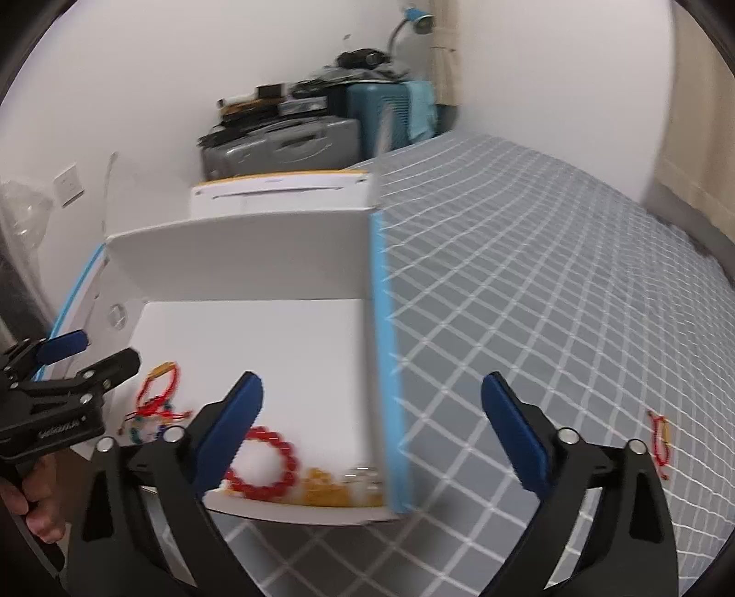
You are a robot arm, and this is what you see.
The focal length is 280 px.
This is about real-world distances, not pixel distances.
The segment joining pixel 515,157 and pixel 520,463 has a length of 39.6 in.
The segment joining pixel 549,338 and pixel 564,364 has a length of 1.7 in.
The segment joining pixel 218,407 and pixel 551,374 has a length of 12.9 in.
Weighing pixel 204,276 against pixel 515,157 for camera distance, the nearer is pixel 204,276.
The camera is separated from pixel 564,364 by 11.2 in.
